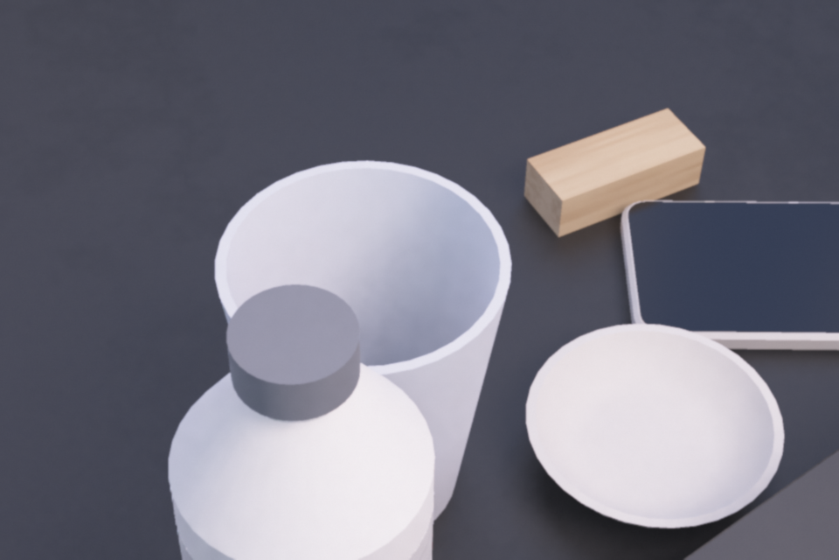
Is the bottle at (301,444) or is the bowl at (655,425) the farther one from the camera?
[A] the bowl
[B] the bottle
[A] the bowl
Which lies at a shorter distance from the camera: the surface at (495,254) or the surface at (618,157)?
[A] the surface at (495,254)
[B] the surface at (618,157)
[A] the surface at (495,254)
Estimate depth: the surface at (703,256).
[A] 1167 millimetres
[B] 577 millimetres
[B] 577 millimetres
